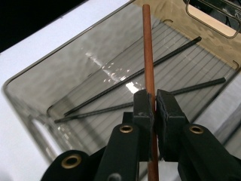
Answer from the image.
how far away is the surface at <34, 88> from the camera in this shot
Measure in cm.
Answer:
20.0
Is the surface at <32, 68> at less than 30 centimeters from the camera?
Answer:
yes
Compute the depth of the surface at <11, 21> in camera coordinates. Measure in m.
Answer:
0.346
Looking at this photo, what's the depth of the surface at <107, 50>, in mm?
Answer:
243
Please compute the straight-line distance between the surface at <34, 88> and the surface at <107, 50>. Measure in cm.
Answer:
10.7
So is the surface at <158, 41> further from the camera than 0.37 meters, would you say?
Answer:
no
